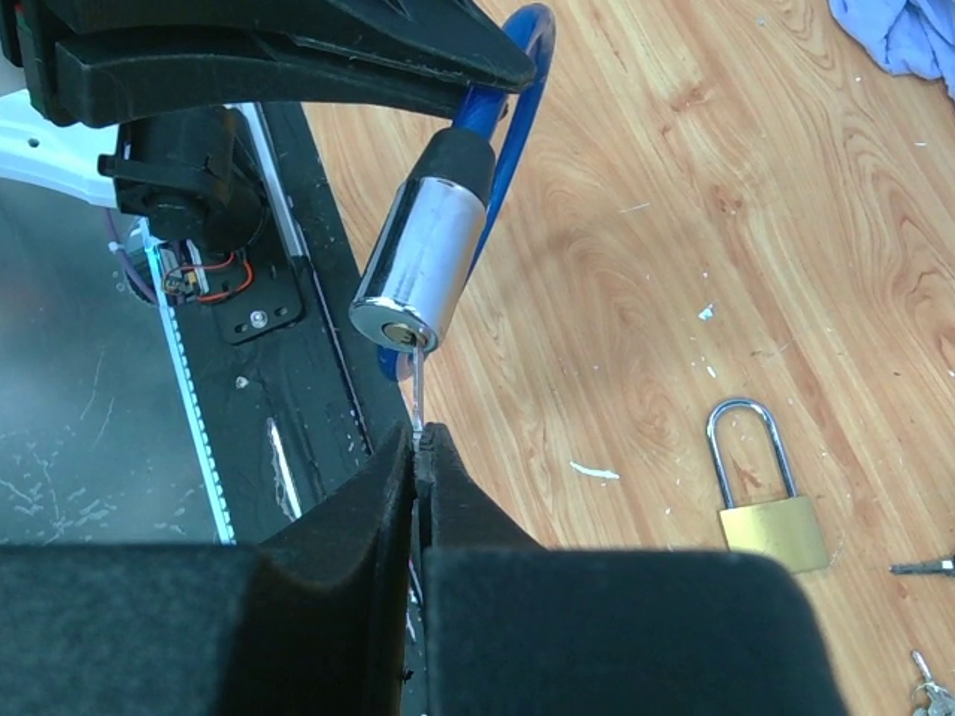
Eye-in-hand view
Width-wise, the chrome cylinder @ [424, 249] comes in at 2.4 cm.
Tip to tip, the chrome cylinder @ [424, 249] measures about 4.4 cm.
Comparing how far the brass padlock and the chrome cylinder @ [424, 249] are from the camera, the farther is the brass padlock.
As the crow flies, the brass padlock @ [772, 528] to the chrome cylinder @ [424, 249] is 35.7 cm.
